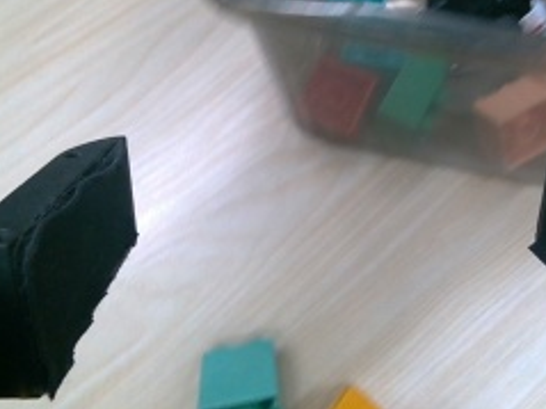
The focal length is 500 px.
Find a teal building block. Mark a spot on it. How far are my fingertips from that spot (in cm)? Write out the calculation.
Where the fingertips would meet: pixel (336, 170), depth ~ 11.4 cm
Teal building block: pixel (238, 371), depth ~ 20.7 cm
Forward = object depth - fingertip depth = 20.7 - 11.4 = 9.3 cm
Right of the fingertips ~ -3.3 cm
Down from the fingertips ~ 9.0 cm
Total distance = sqrt(forward**2 + right**2 + down**2) = sqrt(9.3**2 + (-3.3)**2 + 9.0**2) = 13.4 cm
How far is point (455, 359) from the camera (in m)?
0.218
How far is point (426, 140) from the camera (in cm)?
22.9
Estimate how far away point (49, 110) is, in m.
0.289
